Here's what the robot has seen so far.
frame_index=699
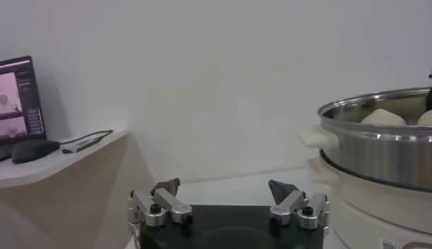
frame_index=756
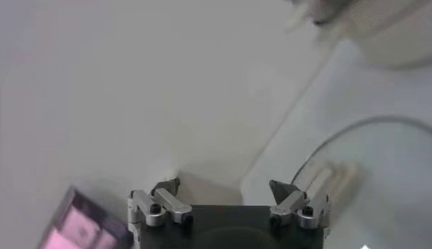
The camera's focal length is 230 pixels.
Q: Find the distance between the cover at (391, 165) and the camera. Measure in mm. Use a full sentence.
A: By my estimate, the cover at (391, 165) is 302 mm from the camera.
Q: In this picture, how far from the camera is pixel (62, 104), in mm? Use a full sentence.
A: Along the camera's viewing axis, pixel (62, 104) is 718 mm out.
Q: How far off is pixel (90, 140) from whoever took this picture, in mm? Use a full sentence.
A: The camera sees pixel (90, 140) at a depth of 739 mm.
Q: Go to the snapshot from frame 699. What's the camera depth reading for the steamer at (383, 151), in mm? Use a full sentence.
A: The picture puts the steamer at (383, 151) at a depth of 267 mm.
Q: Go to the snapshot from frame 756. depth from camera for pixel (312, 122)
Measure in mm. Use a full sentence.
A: Pixel (312, 122) appears at a camera distance of 538 mm.
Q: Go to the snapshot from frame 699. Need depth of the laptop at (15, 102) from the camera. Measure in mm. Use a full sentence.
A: The laptop at (15, 102) has a depth from the camera of 684 mm.
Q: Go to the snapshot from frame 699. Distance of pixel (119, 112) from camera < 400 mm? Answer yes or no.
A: no
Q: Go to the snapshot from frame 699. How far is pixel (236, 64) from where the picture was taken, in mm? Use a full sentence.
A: Pixel (236, 64) appears at a camera distance of 654 mm.
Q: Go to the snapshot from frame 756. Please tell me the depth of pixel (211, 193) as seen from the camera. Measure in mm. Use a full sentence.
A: The picture puts pixel (211, 193) at a depth of 761 mm.
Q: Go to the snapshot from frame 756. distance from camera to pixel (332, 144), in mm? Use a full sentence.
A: Relative to the camera, pixel (332, 144) sits at a depth of 430 mm.
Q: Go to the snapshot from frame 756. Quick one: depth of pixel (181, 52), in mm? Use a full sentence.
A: The distance between the camera and pixel (181, 52) comes out to 669 mm.
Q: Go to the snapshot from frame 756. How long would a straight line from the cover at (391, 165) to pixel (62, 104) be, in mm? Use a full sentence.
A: Taking depth into account, the cover at (391, 165) and pixel (62, 104) are 833 mm apart.
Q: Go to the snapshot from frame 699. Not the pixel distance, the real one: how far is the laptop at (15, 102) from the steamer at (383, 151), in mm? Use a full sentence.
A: The laptop at (15, 102) and the steamer at (383, 151) sit about 904 mm from each other.
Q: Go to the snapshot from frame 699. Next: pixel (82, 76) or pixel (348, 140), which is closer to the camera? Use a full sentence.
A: Looking at pixel (82, 76) and pixel (348, 140), what sits nearer the lens is pixel (348, 140).
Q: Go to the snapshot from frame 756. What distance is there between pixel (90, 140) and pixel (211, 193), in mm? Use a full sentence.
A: The distance from pixel (90, 140) to pixel (211, 193) is 428 mm.
